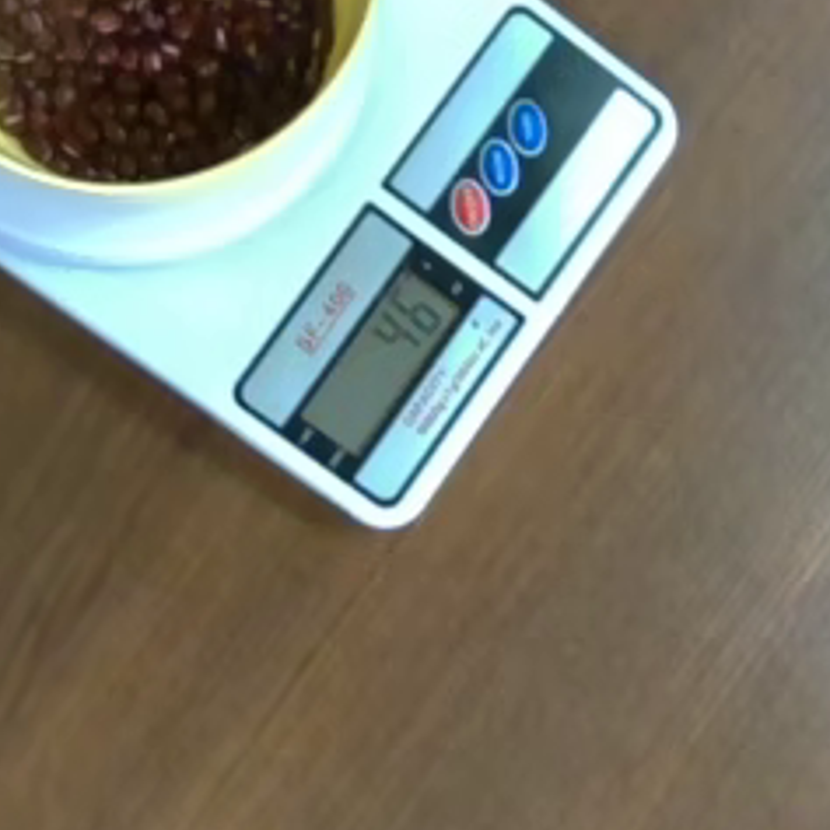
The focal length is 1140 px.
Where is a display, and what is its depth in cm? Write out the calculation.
Location: (411, 323)
Edges: (330, 435), (432, 289)
Apparent size = sqrt((432 - 330)**2 + (435 - 289)**2) = 178 px
Actual size ~ 5.0 cm
Distance from the camera = focal length * actual size / apparent size = 1140 * 5.0 / 178 = 32.0 cm
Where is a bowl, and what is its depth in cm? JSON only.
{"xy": [152, 232], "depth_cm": 29.0}
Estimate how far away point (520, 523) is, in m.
0.334
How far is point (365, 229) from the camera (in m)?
0.319
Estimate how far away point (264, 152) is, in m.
0.258
